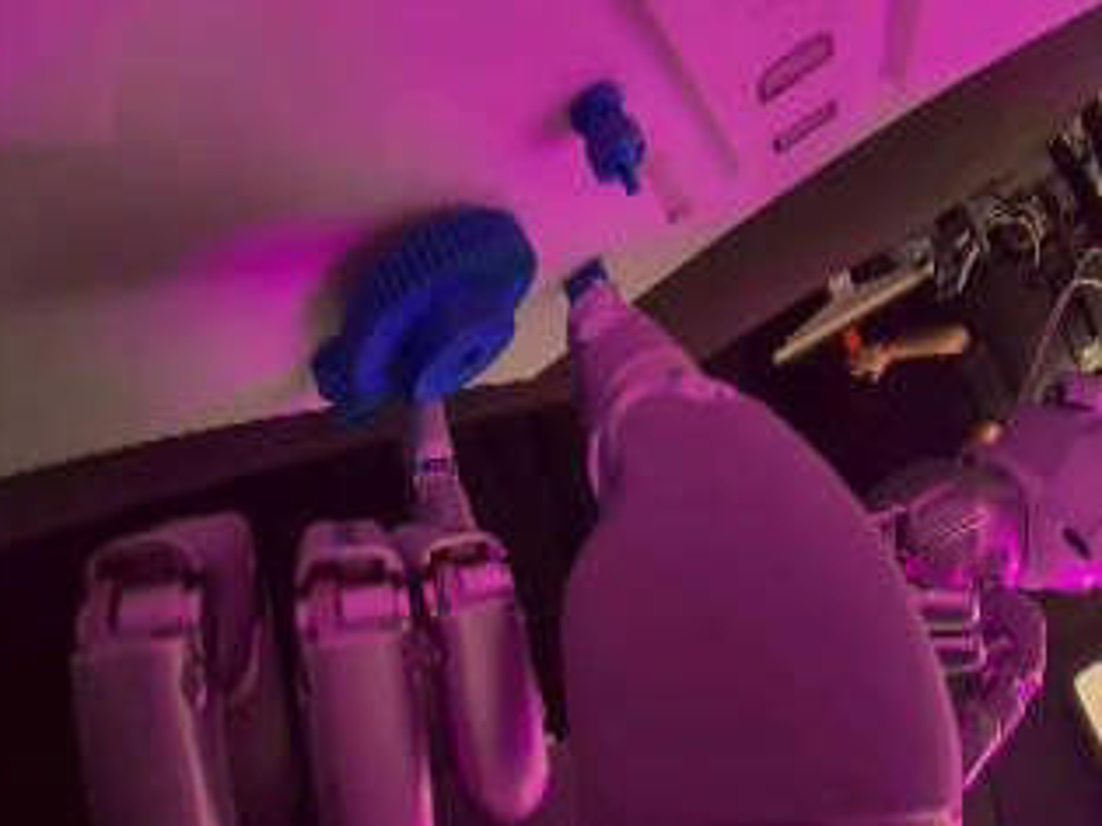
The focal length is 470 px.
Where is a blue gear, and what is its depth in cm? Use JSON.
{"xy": [428, 306], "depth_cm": 12.1}
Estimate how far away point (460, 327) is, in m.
0.123
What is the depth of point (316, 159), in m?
0.076
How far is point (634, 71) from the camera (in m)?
0.093
